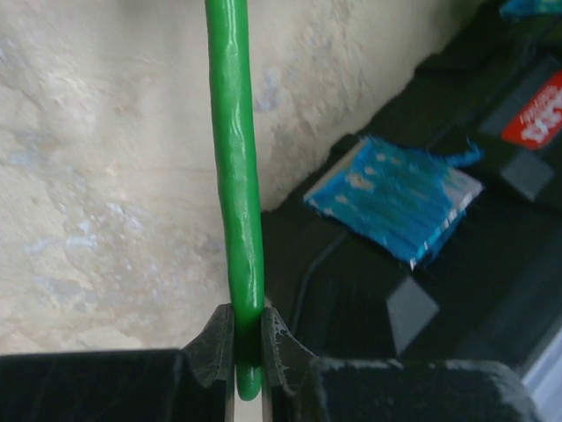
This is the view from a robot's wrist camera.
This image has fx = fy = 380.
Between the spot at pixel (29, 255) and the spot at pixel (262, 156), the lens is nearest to the spot at pixel (29, 255).
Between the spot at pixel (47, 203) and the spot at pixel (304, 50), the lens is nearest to the spot at pixel (47, 203).
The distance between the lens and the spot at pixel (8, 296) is twenty-three centimetres.
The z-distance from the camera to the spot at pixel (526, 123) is twenty-five centimetres.
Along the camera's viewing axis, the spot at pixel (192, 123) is twenty-six centimetres out.
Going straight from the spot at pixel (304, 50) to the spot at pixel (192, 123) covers eleven centimetres.
